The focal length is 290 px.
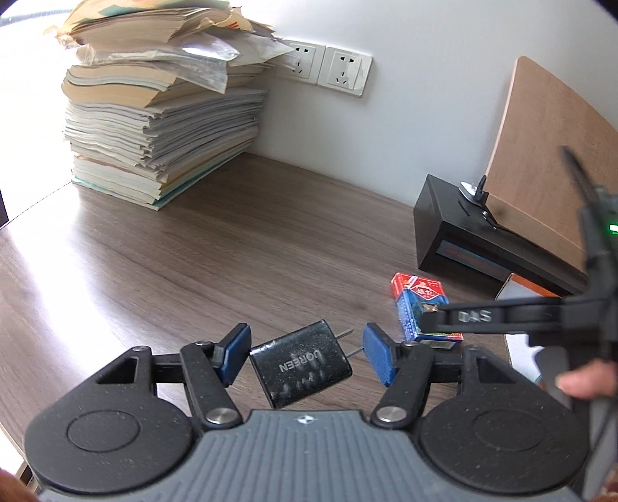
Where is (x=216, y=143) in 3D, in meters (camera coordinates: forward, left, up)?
(0.398, 0.140, 0.184)

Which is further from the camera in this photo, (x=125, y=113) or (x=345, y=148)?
(x=345, y=148)

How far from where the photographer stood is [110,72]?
0.726 ft

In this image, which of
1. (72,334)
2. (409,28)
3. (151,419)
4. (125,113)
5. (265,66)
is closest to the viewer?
(151,419)

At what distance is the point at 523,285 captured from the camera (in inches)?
12.44

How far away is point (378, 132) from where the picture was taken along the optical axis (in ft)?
1.552

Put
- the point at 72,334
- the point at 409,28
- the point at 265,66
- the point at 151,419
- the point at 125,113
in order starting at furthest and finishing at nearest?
the point at 265,66
the point at 409,28
the point at 125,113
the point at 72,334
the point at 151,419

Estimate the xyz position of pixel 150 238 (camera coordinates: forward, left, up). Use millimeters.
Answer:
(289, 177, 28)

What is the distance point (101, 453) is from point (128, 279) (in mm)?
240

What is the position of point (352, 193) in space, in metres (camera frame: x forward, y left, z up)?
(0.496, -0.078, 0.124)

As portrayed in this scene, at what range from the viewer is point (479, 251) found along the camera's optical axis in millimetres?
365

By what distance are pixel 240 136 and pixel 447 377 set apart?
493 mm

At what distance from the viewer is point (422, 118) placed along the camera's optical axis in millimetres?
436

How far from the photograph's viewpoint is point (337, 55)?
407 millimetres

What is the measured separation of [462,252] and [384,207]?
0.528ft

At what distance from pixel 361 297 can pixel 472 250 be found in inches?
8.08

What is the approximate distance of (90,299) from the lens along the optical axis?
20.9 centimetres

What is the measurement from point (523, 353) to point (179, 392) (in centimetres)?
37.0

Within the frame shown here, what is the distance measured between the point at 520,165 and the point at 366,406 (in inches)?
14.99

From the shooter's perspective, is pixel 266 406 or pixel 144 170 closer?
pixel 266 406

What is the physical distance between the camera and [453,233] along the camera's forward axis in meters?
0.317

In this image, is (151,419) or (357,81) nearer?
(151,419)

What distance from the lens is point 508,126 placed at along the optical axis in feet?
0.987
